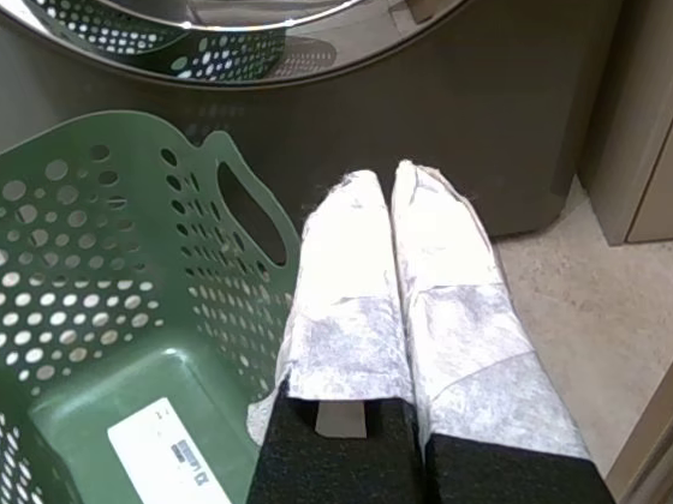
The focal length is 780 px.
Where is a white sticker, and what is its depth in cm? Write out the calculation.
Position in the image: (171, 473)
Endpoints: (140, 497), (205, 459)
Size in the image = sqrt((205 - 140)^2 + (497 - 459)^2) = 75 px
Actual size ≈ 6.8 cm
Depth = focal length * actual size / size in the image = 780 * 6.8 / 75 = 70.7 cm
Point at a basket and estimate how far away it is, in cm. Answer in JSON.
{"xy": [31, 294], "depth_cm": 71.6}
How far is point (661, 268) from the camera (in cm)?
86.3
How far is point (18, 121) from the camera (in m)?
0.717
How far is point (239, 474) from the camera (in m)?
0.741
